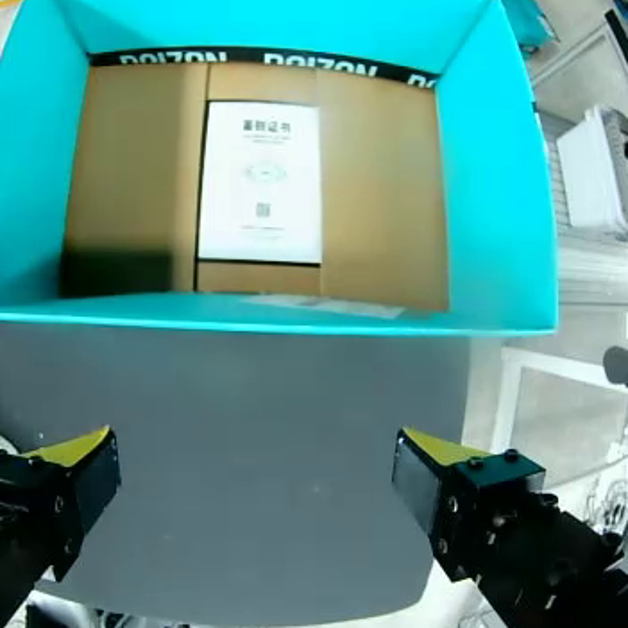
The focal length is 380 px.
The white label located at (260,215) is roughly 11.0 centimetres across.
